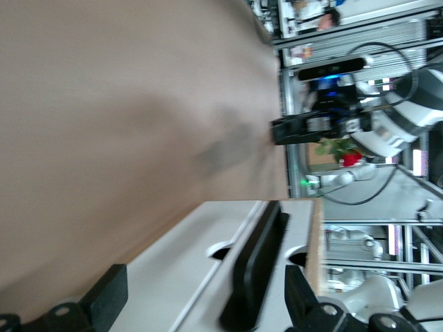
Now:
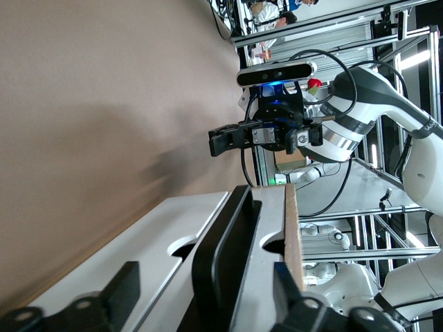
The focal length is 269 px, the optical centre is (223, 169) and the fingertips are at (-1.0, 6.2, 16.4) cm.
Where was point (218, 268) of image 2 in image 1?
[251, 274]
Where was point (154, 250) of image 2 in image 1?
[195, 251]
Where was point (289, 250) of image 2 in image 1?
[310, 264]
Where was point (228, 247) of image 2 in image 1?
[260, 255]
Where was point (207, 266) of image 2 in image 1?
[241, 271]
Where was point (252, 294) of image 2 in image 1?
[276, 298]
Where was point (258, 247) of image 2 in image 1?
[284, 258]
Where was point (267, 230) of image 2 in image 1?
[293, 243]
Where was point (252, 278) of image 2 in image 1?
[277, 285]
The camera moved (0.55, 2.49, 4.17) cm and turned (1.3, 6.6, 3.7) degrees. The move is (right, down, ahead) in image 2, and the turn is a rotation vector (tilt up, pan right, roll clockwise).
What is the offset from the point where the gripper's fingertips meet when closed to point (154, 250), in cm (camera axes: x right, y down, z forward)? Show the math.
Same point in image 1: (195, 251)
Lens distortion: small
Without the rotation = (195, 251) rotated by (-1.3, -6.6, -3.7) degrees = (169, 262)
Disparity in x = 169 − 154 = 15 px
Pixels from centre = 169 − 223 = -54 px
Depth = (focal length × move right − pixels from centre × move ahead) ÷ disparity = (269 × 0.55 − (-54) × 4.17) ÷ 15 = (147.95 − (-225.18)) ÷ 15 = 373.13 ÷ 15 = 24.9 cm
Right of the camera ≈ -6.5 cm
Down from the camera ≈ 7.6 cm
From the fingertips = (right, down, depth) − fingertips = (-6.5, 7.6, 24.9) − (-1.0, 6.2, 16.4) = (-5.5, 1.4, 8.5) cm
Between the fingers? no
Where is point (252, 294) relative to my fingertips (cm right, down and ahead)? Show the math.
Same point in image 1: (276, 298)
Lens distortion: small
Without the rotation = (276, 298) rotated by (-1.3, -6.6, -3.7) degrees = (253, 301)
Disparity in y = 301 − 294 = 7 px, too small to triangulate
Depth ≈ 16.0 cm
Right of the camera = (x − centre x) × depth ÷ focal length = (252 − 223) × 16.0 ÷ 269 = 1.7 cm
Down from the camera = (y − centre y) × depth ÷ focal length = (294 − 169) × 16.0 ÷ 269 = 7.4 cm
From the fingertips = (right, down, depth) − fingertips = (1.7, 7.4, 16.0) − (-1.0, 6.2, 16.4) = (2.7, 1.2, -0.4) cm
Between the fingers? maybe
